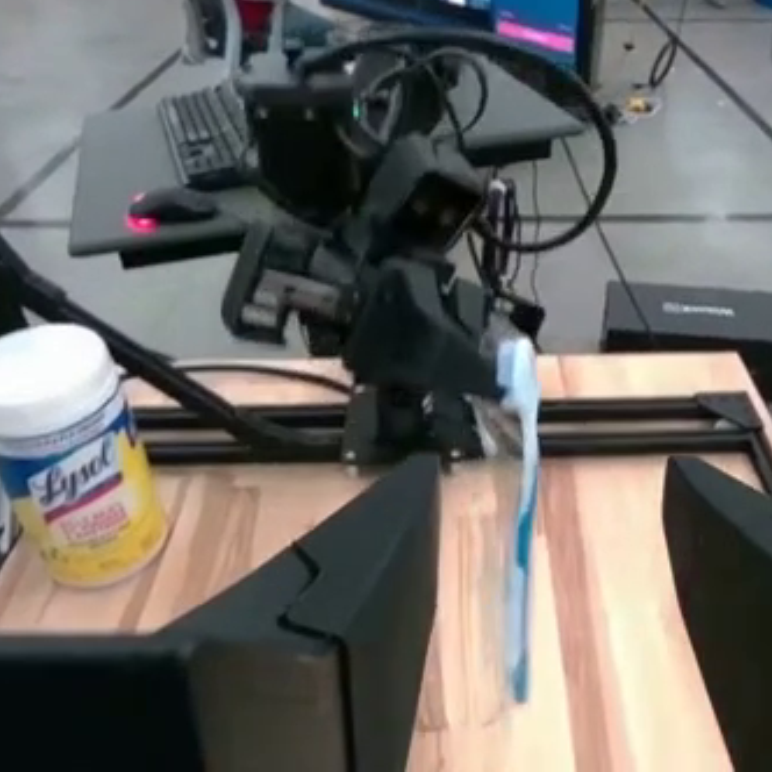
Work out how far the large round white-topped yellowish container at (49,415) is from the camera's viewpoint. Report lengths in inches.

Approximately 21.7 in.

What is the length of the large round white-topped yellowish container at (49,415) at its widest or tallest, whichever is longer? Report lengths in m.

around 0.227 m

